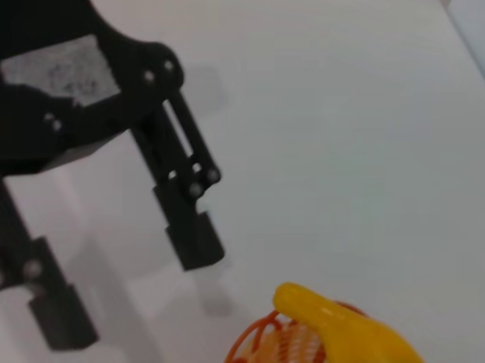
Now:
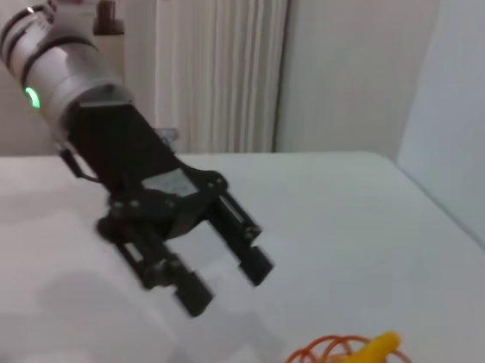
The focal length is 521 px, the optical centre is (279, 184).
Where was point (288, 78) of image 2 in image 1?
out of view
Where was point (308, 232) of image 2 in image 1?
[309, 95]
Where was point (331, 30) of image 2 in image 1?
out of view
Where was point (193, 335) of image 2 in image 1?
[121, 237]
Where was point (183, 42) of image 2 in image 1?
out of view
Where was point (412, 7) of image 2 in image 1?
out of view
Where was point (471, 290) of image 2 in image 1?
out of view
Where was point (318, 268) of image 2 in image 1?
[313, 154]
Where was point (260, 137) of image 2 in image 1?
out of view
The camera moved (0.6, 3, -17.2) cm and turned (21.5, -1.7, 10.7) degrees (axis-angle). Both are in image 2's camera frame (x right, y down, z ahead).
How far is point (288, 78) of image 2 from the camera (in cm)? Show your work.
Match in image 1: out of view, so can't triangulate
Depth: about 195.6 cm
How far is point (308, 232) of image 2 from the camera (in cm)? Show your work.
Match in image 1: (309, 95)
Lens distortion: small
Corrected for the turn = (309, 95) rotated by (-21.5, 1.7, -10.7) degrees = (326, 286)
Disparity in y = 286 - 232 = 54 px
Pixels from centre = 286 - 184 = 102 px
Depth = (focal length * move down - pixels from centre * move ahead) / disparity = (521 * 3 - 102 * (-17.2)) / 54 = (1563 - (-1754.4)) / 54 = 3317.4 / 54 = 61.4 cm
